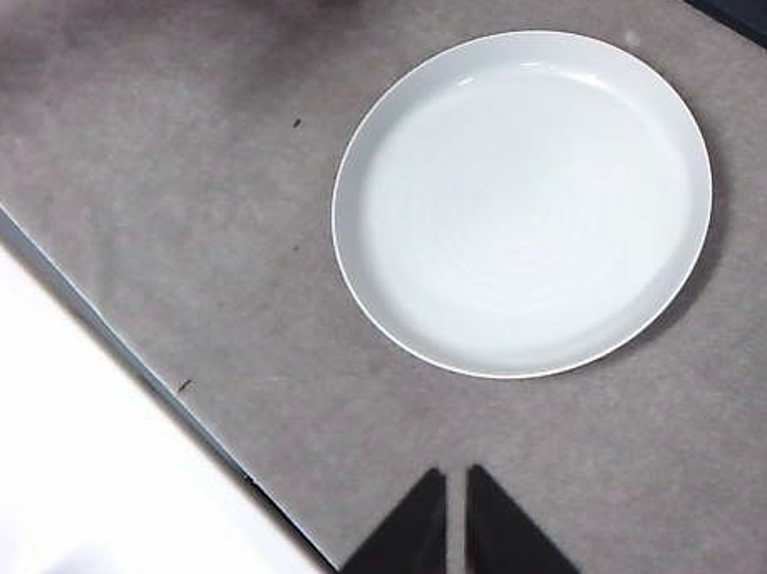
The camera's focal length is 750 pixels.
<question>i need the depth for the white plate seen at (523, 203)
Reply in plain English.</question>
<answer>The range from the camera to the white plate seen at (523, 203) is 38.1 cm.</answer>
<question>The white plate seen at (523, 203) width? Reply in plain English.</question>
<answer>The white plate seen at (523, 203) is roughly 18.4 cm across.</answer>
